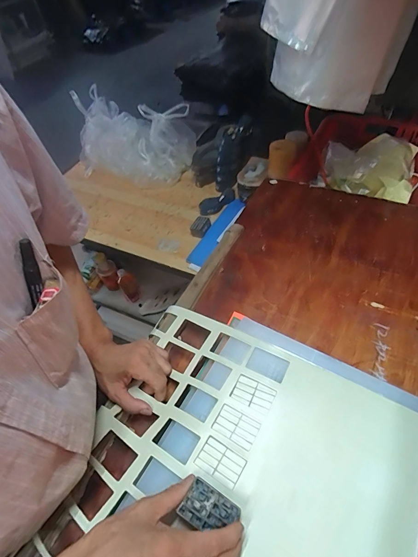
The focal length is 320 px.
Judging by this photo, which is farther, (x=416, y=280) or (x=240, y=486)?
(x=416, y=280)

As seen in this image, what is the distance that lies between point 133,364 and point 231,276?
0.26 metres

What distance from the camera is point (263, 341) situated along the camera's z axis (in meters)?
0.49

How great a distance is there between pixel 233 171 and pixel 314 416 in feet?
2.92

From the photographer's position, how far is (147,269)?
1.58 m

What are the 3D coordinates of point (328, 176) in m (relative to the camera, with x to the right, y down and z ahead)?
(0.370, -0.314, 1.003)

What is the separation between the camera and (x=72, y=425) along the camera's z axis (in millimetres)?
330

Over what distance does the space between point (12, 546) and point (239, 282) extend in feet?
1.52

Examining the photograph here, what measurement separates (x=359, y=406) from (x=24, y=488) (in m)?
0.39

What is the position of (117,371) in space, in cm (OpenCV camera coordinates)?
(-12.9, 13.0, 45.4)

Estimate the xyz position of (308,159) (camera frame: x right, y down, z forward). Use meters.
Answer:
(0.316, -0.375, 1.027)

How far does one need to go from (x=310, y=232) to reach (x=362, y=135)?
0.54 metres

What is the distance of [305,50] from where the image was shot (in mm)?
528

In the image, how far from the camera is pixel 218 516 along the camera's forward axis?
33.7 centimetres

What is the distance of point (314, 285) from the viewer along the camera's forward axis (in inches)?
23.55

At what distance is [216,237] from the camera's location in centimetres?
101.1

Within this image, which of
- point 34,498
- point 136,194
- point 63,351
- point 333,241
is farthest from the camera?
point 136,194

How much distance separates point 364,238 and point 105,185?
0.96 meters

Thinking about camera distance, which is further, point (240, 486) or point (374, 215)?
point (374, 215)

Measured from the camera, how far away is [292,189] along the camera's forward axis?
31.48 inches

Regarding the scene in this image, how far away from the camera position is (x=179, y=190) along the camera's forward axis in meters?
1.21

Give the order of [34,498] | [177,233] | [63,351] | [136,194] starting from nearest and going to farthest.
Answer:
[34,498], [63,351], [177,233], [136,194]

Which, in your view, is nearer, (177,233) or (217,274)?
(217,274)
